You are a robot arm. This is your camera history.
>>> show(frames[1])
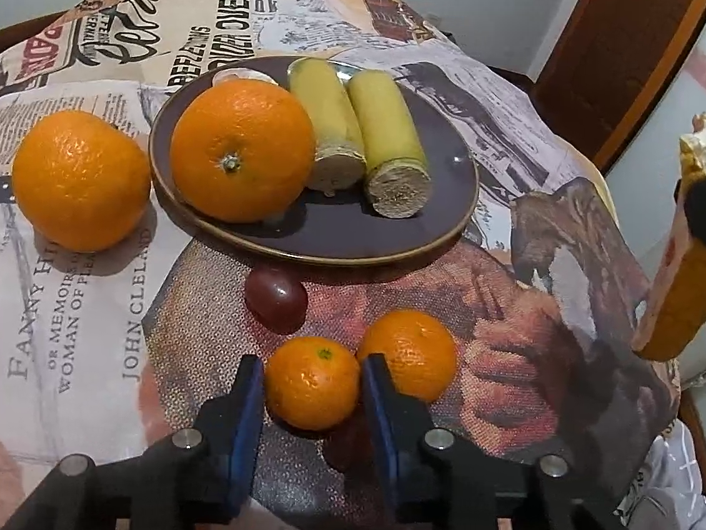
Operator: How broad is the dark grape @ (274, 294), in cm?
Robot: 2.6 centimeters
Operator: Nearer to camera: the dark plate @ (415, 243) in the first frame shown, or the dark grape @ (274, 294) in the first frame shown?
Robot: The dark grape
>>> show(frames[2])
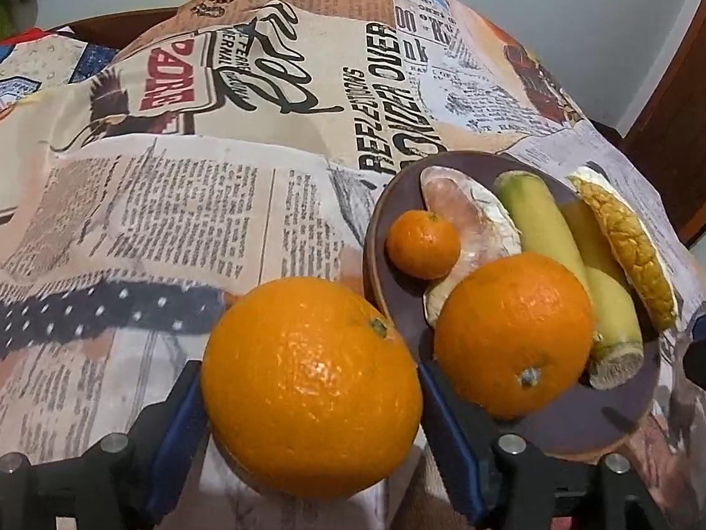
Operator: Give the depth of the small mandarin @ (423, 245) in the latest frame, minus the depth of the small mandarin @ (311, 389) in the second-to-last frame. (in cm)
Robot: 4.8 centimeters
